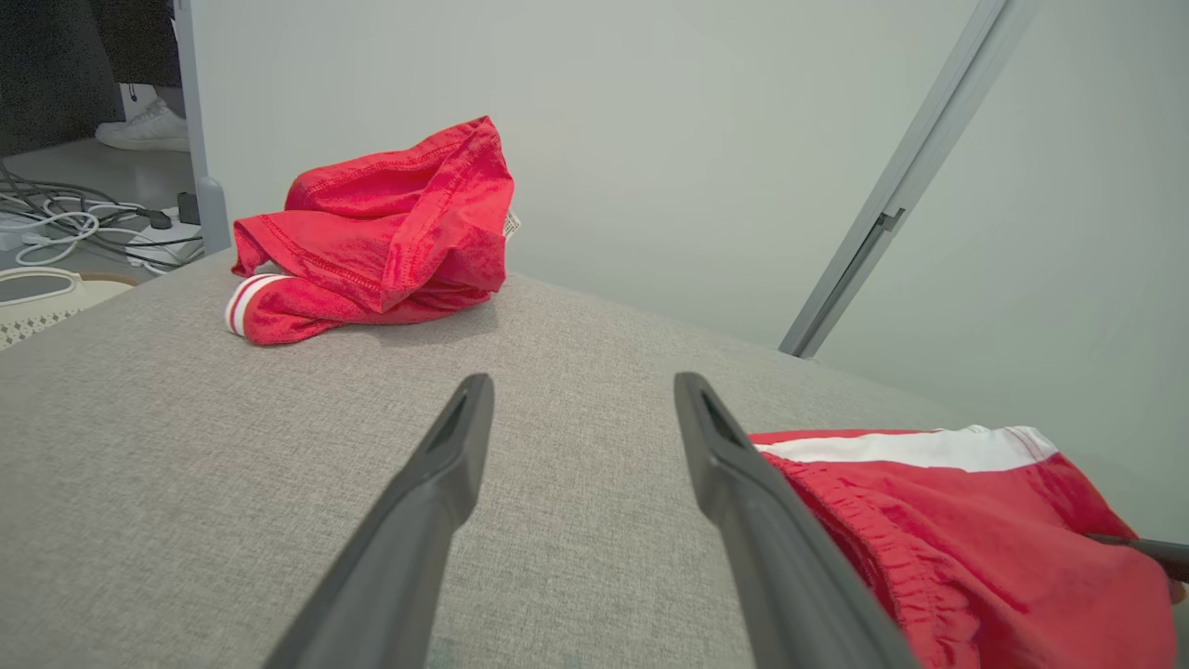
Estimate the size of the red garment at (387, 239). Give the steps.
Actual size ≈ 16.7 cm
Edge pixels: (241, 285), (509, 202)
Size in the image = √((509 − 241)² + (285 − 202)²) = 281 px
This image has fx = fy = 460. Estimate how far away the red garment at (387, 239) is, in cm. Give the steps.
Distance from the camera = focal length × actual size ÷ size in the image = 460 × 16.7 ÷ 281 = 27.3 cm
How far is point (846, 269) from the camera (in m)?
0.689
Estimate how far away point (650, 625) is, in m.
0.180
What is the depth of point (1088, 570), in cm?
21.4
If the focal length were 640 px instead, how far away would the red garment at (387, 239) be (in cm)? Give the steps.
Distance from the camera = focal length × actual size ÷ size in the image = 640 × 16.7 ÷ 281 = 38.0 cm
